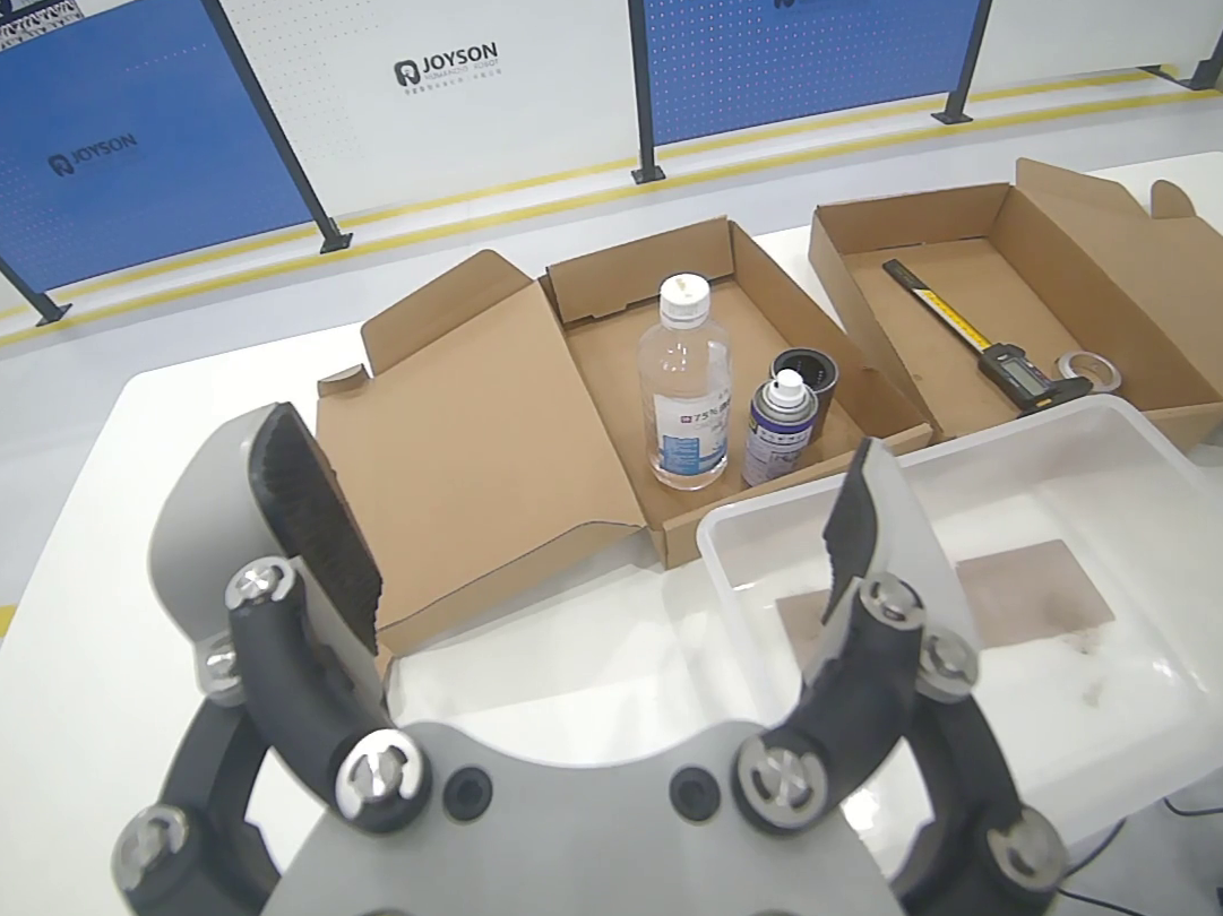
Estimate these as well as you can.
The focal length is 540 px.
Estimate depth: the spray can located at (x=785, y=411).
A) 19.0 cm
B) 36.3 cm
B)

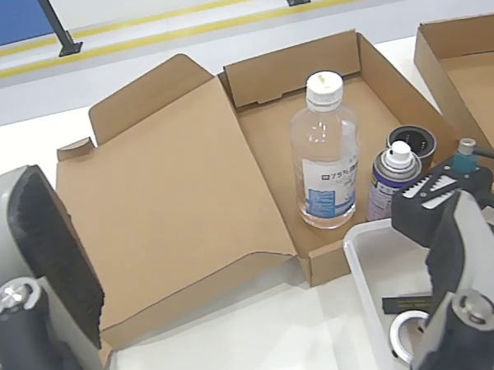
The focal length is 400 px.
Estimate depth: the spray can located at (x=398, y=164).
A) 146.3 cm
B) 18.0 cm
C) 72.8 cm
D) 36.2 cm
D)

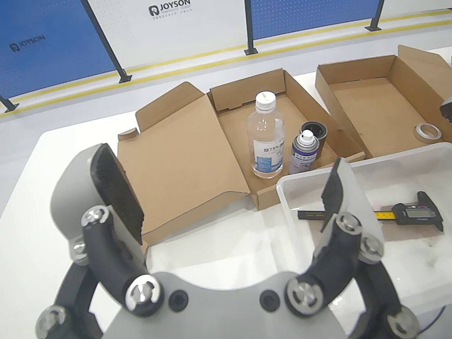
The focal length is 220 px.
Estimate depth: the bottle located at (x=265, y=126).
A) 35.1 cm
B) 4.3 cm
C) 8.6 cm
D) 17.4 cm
A)

